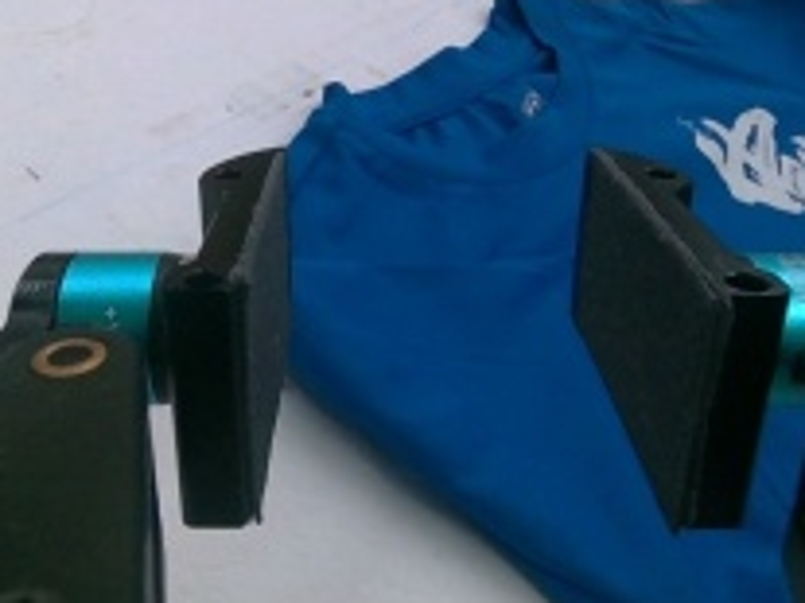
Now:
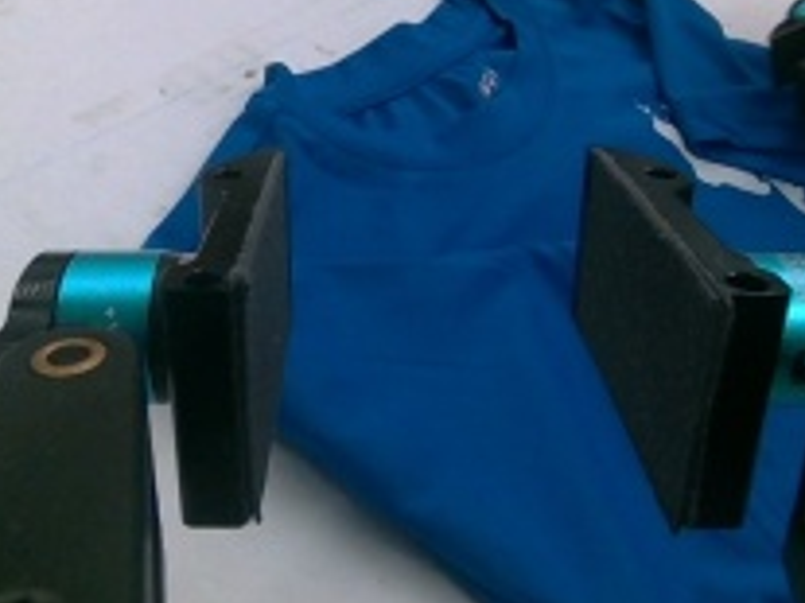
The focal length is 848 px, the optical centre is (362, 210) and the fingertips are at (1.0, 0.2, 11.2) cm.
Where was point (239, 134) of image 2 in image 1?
[300, 147]
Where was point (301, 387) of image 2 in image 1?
[358, 374]
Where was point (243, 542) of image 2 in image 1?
[307, 515]
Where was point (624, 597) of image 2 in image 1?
[661, 573]
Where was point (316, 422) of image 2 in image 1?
[376, 405]
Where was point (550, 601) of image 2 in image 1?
[593, 574]
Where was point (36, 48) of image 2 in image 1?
[114, 67]
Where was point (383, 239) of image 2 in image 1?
[432, 246]
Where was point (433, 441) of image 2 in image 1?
[482, 427]
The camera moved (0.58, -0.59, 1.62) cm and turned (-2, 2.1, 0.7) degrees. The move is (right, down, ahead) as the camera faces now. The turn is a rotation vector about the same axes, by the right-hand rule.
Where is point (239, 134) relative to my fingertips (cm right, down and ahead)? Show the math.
Match in image 1: (300, 147)
Lens distortion: small
Without the rotation = (300, 147) rotated by (2, -2.1, -0.7) degrees = (267, 118)
Parallax in x = 267 - 239 = 28 px
Pixels from centre = 267 - 362 = -95 px
Depth = (focal length * move right - pixels from centre * move ahead) / parallax = (848 * 0.58 - (-95) * 1.62) / 28 = (491.84 - (-153.9)) / 28 = 645.74 / 28 = 23.1 cm
Right of the camera = (x - centre x) * depth / focal length = (239 - 362) * 23.1 / 848 = -3.4 cm
Down from the camera = (y - centre y) * depth / focal length = (134 - 210) * 23.1 / 848 = -2.1 cm
From the fingertips = (right, down, depth) - fingertips = (-3.4, -2.1, 23.1) - (1.0, 0.2, 11.2) = (-4.4, -2.3, 11.9) cm
Would closing now pinch that exact spot? no
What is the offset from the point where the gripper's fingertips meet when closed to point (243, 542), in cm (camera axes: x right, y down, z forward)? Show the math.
Match in image 1: (307, 515)
Lens distortion: small
Without the rotation = (307, 515) rotated by (2, -2.1, -0.7) degrees = (280, 484)
Parallax in y = 484 - 542 = -58 px
Pixels from centre = 484 - 210 = 274 px
Depth = (focal length * move down - pixels from centre * move ahead) / parallax = (848 * (-0.59) - 274 * 1.62) / (-58) = (-500.32 - 443.88) / (-58) = -944.2 / (-58) = 16.3 cm
Right of the camera = (x - centre x) * depth / focal length = (243 - 362) * 16.3 / 848 = -2.3 cm
Down from the camera = (y - centre y) * depth / focal length = (542 - 210) * 16.3 / 848 = 6.4 cm
From the fingertips = (right, down, depth) - fingertips = (-2.3, 6.4, 16.3) - (1.0, 0.2, 11.2) = (-3.3, 6.2, 5.1) cm
Would closing now pinch that exact spot? no
